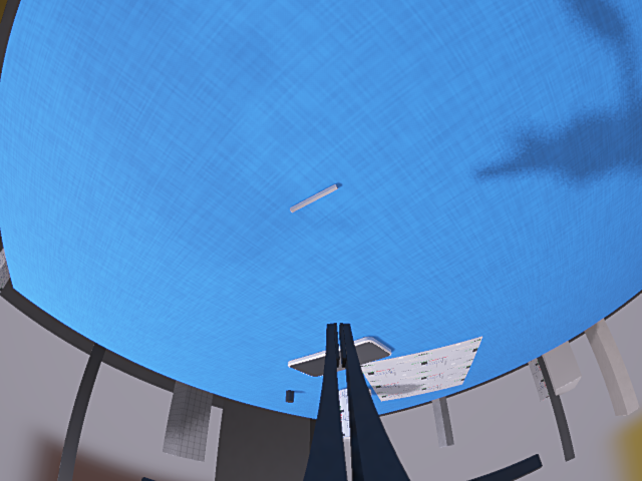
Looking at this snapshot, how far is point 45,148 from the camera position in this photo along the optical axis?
154 millimetres

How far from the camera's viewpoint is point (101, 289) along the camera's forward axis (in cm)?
29.3

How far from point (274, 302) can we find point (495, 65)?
292mm

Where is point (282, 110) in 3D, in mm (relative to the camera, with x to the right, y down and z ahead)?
(-24, -80, 159)

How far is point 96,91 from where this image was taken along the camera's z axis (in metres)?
0.133

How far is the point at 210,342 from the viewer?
0.375 m

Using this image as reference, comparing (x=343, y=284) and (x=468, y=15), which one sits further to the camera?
(x=343, y=284)

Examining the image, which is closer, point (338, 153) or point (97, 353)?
point (338, 153)

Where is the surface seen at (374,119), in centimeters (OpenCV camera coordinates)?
(3.4, -7.6, 16.3)

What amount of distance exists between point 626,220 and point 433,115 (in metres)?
0.343

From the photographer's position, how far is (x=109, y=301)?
31.2 centimetres

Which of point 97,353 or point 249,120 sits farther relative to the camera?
point 97,353

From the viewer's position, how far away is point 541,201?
0.664 feet

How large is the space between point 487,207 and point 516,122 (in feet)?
0.257

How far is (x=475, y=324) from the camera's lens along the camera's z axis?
35.0 cm

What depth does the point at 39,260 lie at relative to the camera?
256 millimetres

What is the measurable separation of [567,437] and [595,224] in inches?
67.46
